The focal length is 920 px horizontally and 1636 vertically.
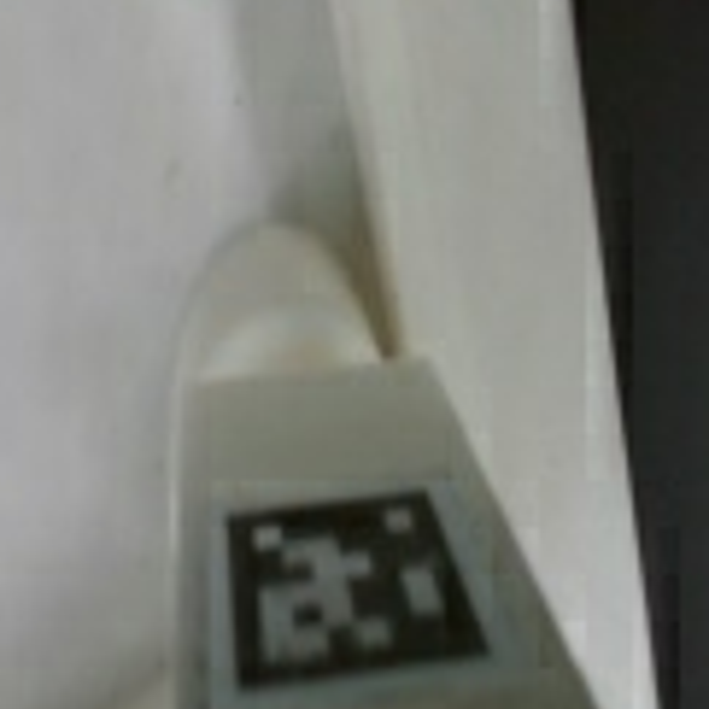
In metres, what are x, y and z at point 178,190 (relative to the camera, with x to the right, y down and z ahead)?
(-0.028, -0.014, 0.144)

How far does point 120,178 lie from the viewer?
5.60 inches

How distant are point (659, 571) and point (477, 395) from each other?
62mm

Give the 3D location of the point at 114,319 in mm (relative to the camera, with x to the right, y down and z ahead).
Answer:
(-38, -3, 146)

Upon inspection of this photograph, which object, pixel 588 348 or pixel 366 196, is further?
pixel 366 196

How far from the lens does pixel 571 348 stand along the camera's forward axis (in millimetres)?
128

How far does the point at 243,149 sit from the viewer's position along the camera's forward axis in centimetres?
14.5

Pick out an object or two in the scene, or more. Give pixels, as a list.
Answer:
- leg (383, 612)

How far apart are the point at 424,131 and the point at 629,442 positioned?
0.066 metres

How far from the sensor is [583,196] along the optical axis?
0.125 metres

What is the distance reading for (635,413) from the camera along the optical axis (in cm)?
16.5

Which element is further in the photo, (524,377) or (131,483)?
(131,483)

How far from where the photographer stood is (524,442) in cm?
13.0

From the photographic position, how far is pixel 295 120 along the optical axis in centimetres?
14.5

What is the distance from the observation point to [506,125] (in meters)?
0.122

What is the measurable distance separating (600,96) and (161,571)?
0.085 metres

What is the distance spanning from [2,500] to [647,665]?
0.333 ft

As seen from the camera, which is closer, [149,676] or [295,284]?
[295,284]
